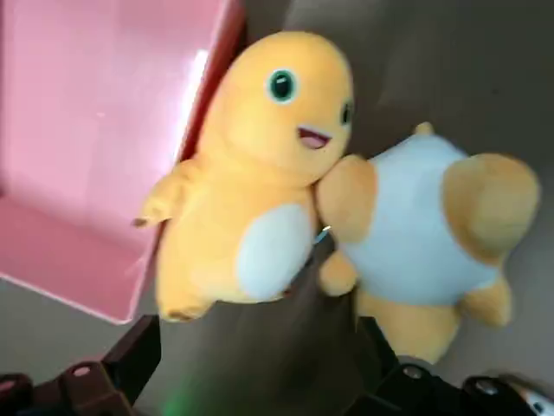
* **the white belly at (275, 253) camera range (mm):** 261
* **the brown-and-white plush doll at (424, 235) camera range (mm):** 247
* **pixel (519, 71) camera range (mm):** 294
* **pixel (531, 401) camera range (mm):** 429
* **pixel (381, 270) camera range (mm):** 275
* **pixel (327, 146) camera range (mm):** 245
